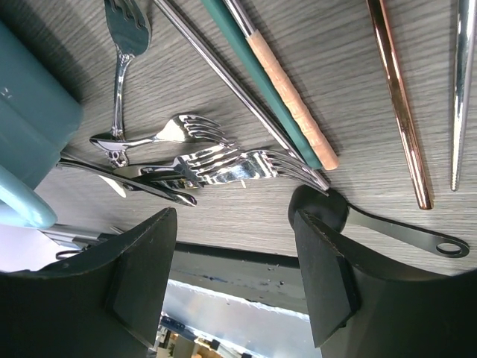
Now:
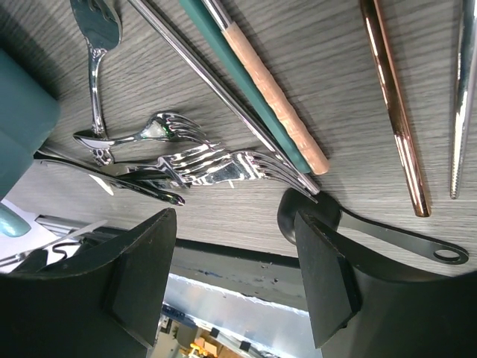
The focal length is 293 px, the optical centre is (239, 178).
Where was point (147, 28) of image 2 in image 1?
[175, 36]
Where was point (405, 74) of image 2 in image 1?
[409, 75]
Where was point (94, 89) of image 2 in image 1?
[118, 92]
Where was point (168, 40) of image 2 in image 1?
[195, 45]
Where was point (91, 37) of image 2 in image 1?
[121, 44]
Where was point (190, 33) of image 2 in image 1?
[215, 40]
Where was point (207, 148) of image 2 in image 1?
[222, 147]
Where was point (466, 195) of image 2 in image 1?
[465, 187]
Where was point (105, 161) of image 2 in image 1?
[120, 163]
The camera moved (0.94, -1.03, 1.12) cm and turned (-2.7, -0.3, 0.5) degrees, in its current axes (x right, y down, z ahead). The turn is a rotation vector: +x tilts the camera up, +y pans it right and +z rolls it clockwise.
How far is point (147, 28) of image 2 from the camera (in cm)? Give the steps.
Same point in image 1: (175, 36)
Lens distortion: small
Corrected for the turn = (175, 36) rotated by (2.7, 0.3, -0.5) degrees = (174, 19)
Parallax in x = 174 - 147 = 27 px
Pixels from centre = 174 - 239 = -65 px
Depth = (focal length * move right - pixels from centre * move ahead) / parallax = (293 * 0.94 - (-65) * 1.12) / 27 = (275.42 - (-72.8)) / 27 = 348.22 / 27 = 12.9 cm
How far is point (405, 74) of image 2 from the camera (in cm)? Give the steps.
Same point in image 1: (409, 75)
Lens distortion: small
Corrected for the turn = (409, 75) rotated by (2.7, 0.3, -0.5) degrees = (413, 57)
Parallax in y = 57 - 74 = -17 px
Pixels from centre = 57 - 178 = -121 px
Depth = (focal length * move down - pixels from centre * move ahead) / parallax = (293 * (-1.03) - (-121) * 1.12) / (-17) = (-301.79 - (-135.52)) / (-17) = -166.27 / (-17) = 9.8 cm
